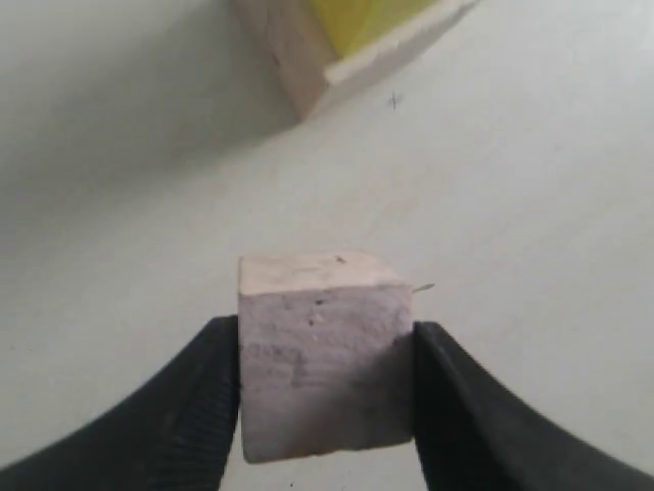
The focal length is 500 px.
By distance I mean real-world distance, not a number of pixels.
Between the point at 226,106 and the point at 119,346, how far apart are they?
0.444 ft

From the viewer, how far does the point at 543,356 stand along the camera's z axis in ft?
1.003

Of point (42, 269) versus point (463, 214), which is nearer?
point (42, 269)

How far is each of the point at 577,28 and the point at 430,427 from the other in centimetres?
28.4

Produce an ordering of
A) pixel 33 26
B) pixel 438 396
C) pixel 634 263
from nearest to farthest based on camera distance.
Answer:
pixel 438 396, pixel 33 26, pixel 634 263

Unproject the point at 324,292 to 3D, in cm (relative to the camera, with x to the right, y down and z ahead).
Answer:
(0.0, 1.5, 10.7)

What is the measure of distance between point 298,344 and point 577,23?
0.286 metres

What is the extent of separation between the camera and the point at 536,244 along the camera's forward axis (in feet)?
0.991

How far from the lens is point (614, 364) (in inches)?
12.40

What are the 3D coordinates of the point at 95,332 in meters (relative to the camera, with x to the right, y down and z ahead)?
(-0.117, 0.056, 0.258)

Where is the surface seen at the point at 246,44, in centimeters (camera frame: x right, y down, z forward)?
(-4.1, -9.3, 26.4)

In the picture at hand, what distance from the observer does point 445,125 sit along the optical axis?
28.8 centimetres

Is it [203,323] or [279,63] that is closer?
[279,63]

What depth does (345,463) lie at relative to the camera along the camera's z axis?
0.935 ft

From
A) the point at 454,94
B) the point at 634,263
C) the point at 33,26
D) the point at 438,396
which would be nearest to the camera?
the point at 438,396

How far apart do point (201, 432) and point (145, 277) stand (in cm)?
18.8

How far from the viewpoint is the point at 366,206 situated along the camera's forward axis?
28.1 centimetres

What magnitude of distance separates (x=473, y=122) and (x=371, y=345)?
0.214m

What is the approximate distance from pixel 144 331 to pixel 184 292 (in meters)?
0.028

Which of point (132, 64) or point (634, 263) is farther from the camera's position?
point (634, 263)

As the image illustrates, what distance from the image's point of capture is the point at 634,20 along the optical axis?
1.008 feet

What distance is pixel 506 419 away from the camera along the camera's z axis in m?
0.077

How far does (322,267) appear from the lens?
0.417 feet
